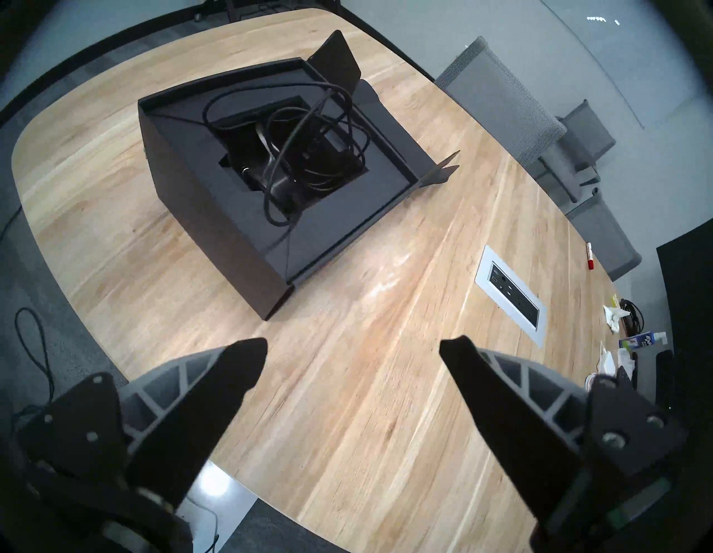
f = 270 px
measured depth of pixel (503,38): 1726 millimetres.
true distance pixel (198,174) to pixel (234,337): 190 millimetres.
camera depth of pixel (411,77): 748 millimetres.
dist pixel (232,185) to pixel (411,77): 774 millimetres.
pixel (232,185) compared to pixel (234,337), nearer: Pixel (232,185).
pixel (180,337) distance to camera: 288 millimetres.
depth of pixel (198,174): 214 millimetres.
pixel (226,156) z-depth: 238 millimetres.
